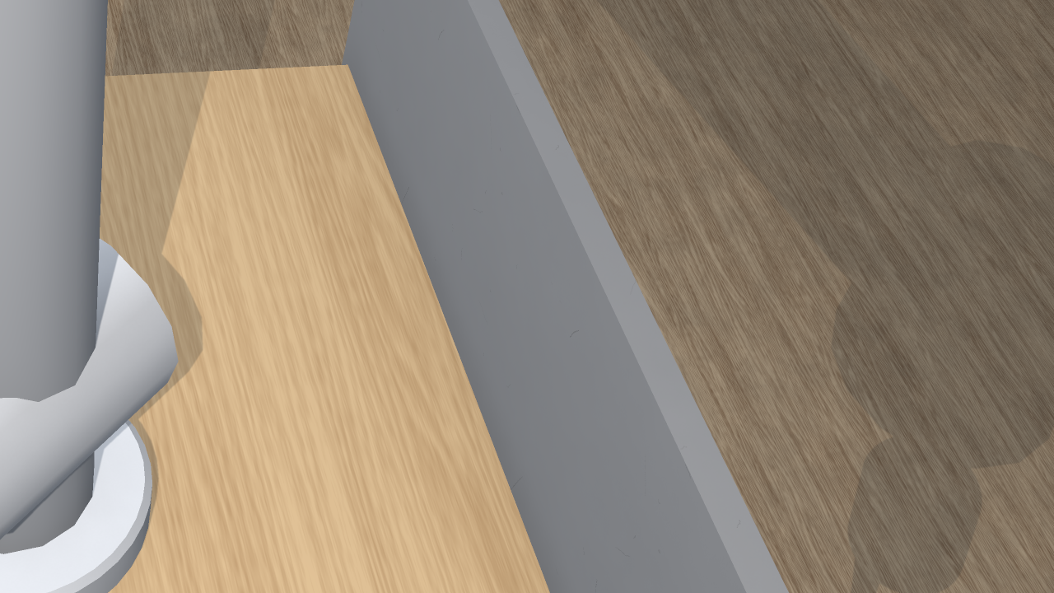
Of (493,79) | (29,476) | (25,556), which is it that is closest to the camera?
(29,476)

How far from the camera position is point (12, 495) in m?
0.568

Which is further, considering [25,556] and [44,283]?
[25,556]

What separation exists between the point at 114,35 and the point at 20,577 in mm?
1355

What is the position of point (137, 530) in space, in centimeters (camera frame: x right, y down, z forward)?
(-20.7, 12.4, 69.2)

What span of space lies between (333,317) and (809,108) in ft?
4.893

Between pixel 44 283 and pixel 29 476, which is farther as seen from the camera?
pixel 29 476

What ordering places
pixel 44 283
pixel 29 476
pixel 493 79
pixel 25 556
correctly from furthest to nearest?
pixel 493 79 → pixel 25 556 → pixel 29 476 → pixel 44 283

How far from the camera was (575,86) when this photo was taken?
205.6 centimetres

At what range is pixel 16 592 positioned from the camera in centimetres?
65.2

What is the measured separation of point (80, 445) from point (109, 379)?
3.3 cm

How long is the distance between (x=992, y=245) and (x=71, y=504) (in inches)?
68.07

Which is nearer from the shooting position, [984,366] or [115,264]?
[115,264]

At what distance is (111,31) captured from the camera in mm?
1867

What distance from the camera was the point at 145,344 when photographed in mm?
615

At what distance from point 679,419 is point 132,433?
0.310m

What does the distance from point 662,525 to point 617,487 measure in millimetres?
45

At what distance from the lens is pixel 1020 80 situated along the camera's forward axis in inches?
94.21

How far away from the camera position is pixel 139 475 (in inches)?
27.89

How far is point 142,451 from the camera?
0.719 m

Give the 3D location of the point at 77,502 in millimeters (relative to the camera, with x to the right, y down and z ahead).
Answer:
(-231, 106, 670)

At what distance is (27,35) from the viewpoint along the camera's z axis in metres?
0.410

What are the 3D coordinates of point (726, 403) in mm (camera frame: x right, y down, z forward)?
(266, 142, 1733)
